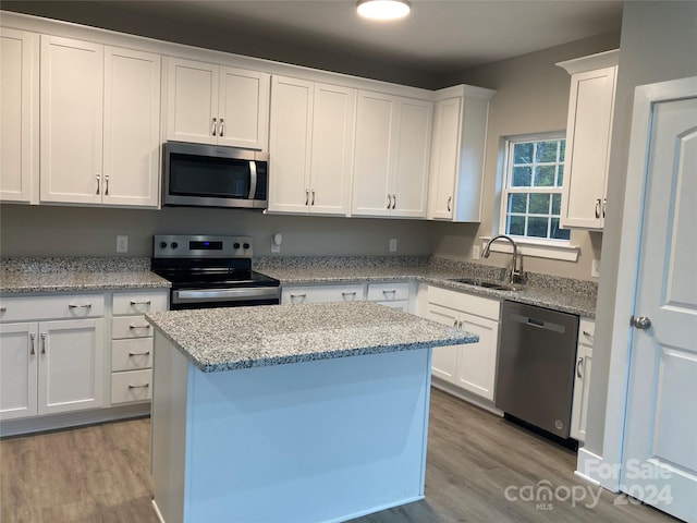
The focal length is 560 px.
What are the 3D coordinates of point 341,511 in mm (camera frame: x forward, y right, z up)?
(2406, -30, -1066)

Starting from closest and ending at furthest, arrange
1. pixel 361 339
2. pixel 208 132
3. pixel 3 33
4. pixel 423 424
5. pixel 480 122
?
pixel 361 339 → pixel 423 424 → pixel 3 33 → pixel 208 132 → pixel 480 122

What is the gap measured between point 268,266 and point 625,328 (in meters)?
2.55

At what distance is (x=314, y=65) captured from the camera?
14.4 ft

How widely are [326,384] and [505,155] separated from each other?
2897 millimetres

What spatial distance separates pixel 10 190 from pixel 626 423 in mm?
3530

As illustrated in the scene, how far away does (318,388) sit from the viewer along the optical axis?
2.24 meters

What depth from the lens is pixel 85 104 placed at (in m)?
3.34

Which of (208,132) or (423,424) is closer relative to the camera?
(423,424)

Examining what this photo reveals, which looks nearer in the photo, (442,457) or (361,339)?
(361,339)

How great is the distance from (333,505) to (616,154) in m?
2.14

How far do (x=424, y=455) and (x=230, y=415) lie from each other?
3.26 feet

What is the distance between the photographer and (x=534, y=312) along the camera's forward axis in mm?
3422

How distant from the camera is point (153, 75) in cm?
350

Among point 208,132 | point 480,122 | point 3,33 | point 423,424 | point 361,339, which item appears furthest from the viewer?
point 480,122

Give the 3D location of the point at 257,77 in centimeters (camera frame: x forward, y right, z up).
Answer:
(382, -62, 124)

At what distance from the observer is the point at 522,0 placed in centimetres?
315

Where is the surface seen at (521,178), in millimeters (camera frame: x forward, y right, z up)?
(4371, 1337, 646)

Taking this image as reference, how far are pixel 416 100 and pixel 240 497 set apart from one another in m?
3.36

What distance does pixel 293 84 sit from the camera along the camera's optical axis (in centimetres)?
396

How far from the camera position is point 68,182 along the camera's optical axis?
334 cm

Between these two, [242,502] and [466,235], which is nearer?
[242,502]

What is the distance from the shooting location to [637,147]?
2664 mm
